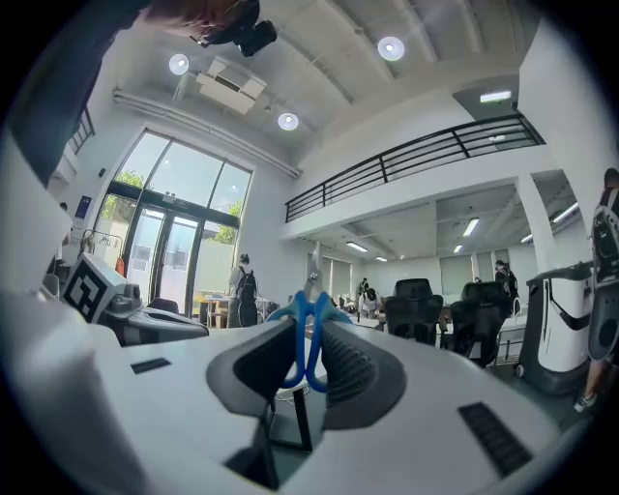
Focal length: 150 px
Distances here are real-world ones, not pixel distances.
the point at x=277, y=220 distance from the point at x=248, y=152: 243 cm
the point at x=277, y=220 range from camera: 466 cm
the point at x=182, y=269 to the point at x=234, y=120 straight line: 472 cm
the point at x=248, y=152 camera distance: 392 cm
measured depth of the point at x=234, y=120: 349 cm
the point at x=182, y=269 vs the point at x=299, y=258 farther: The point at x=299, y=258
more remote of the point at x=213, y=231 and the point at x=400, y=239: The point at x=400, y=239
